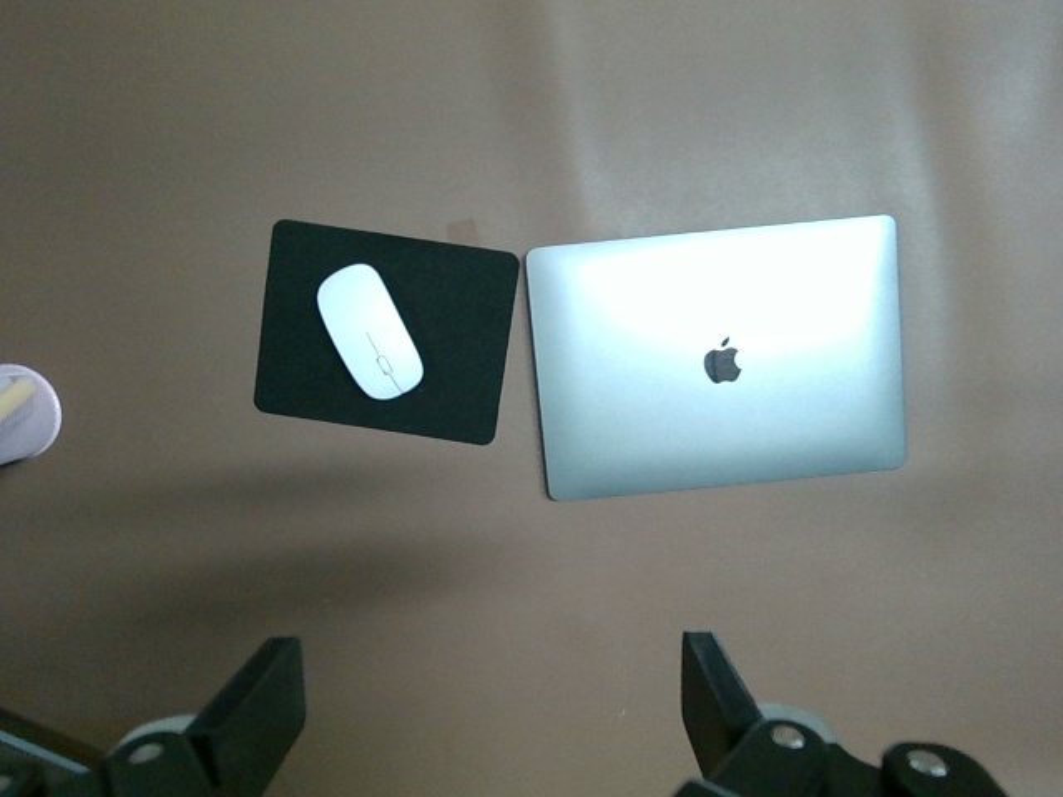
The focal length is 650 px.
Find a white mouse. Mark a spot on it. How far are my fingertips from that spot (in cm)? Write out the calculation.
Where the fingertips would meet: at (496, 649), depth ≈ 16.4 cm
White mouse: at (362, 322), depth ≈ 51.4 cm
Forward = object depth − fingertip depth = 51.4 − 16.4 = 35.0 cm
Right of the fingertips ≈ -12.9 cm
Down from the fingertips ≈ -12.8 cm
Distance = √(forward² + right² + down²) = √(35.0² + (-12.9)² + (-12.8)²) = 39.4 cm
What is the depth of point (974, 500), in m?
0.545
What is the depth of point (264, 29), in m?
0.511
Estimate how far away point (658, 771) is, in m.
0.571
